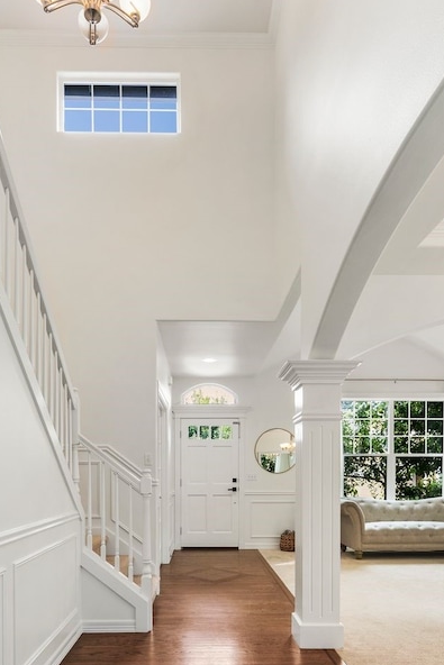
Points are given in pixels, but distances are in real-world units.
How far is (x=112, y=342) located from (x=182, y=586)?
254cm

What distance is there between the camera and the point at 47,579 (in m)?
3.82

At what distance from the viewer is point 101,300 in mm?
6457

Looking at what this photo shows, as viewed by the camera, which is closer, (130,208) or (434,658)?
(434,658)

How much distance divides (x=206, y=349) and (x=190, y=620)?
3.42 m

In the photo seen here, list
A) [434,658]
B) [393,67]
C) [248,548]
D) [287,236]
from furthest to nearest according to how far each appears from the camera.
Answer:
[248,548]
[287,236]
[434,658]
[393,67]

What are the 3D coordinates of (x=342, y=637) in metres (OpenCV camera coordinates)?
(0.80, 2.02, 4.51)

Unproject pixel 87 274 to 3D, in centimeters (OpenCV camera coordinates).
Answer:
(-129, -55, 651)

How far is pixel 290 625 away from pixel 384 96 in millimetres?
3970

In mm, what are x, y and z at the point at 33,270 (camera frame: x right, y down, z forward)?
(-1055, -348, 3806)

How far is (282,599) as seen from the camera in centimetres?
609

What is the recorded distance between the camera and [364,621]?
5.33m

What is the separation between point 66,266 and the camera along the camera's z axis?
21.4 ft

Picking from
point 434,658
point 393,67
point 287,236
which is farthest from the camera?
point 287,236

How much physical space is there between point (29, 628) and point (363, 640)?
2458 mm

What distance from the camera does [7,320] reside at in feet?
10.4

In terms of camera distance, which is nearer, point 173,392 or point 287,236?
point 287,236

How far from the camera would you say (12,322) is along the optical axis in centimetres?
323

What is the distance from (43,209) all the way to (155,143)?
4.18ft

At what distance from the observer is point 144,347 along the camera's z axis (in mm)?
6388

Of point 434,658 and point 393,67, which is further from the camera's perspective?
point 434,658

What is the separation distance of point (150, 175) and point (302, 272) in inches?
101

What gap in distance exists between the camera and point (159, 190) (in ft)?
21.9
